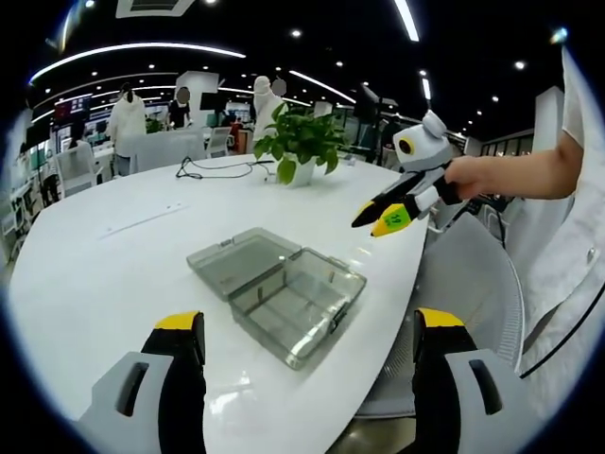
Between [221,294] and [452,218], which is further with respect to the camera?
[452,218]

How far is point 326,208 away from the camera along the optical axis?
60.2 centimetres

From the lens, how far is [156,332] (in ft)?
0.217

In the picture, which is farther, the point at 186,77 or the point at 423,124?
the point at 186,77

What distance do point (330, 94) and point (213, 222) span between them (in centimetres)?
579.7

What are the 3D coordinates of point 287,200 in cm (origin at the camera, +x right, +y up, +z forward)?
(-5.9, 7.7, 60.9)

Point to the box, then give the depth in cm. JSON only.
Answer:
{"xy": [298, 301], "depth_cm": 27.6}

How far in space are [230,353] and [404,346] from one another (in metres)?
0.227

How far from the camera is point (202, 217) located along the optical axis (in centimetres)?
44.6

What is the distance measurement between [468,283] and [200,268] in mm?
410

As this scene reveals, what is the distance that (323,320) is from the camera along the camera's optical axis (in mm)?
251

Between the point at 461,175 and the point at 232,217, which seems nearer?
the point at 461,175

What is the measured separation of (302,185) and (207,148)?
234.0 cm

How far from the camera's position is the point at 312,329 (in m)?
0.235

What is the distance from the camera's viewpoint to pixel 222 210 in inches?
19.38

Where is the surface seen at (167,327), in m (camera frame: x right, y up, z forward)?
(-0.070, -0.051, 0.072)

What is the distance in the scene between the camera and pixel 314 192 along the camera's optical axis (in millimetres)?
726

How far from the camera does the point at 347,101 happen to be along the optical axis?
16.023 feet
